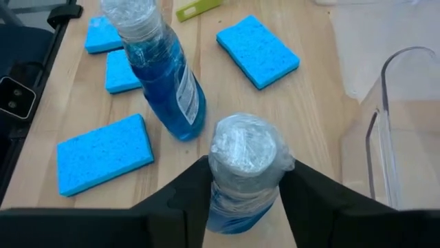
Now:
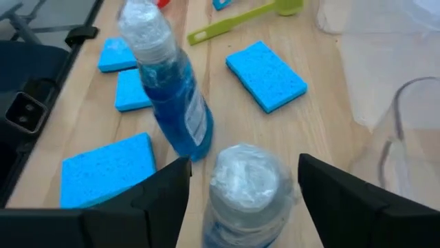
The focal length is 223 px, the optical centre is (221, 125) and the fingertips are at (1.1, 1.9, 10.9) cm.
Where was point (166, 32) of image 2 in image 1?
[150, 7]
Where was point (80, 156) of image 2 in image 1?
[75, 139]
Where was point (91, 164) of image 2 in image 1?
[86, 147]
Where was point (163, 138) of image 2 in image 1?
[156, 119]
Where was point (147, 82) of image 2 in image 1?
[134, 61]
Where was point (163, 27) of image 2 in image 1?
[147, 2]
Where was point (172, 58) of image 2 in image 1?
[158, 36]
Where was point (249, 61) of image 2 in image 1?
[241, 37]
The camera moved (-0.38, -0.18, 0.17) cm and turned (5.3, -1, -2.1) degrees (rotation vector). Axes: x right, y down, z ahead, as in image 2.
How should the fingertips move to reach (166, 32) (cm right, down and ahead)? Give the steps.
In image 1: (150, 7)
Lens distortion: small
Without the rotation = (150, 7) rotated by (-5.3, 1, 2.1) degrees = (161, 30)
Disparity in x = 161 − 166 = -5 px, too small to triangulate
Estimated depth ≈ 14.1 cm
Right of the camera = (x − centre x) × depth / focal length = (166 − 221) × 14.1 / 223 = -3.5 cm
Down from the camera = (y − centre y) × depth / focal length = (32 − 125) × 14.1 / 223 = -5.9 cm
Offset = (right, down, depth) − fingertips = (-3.5, -5.9, 14.1) − (1.1, 1.9, 10.9) = (-4.6, -7.8, 3.2) cm
Between the fingers? no
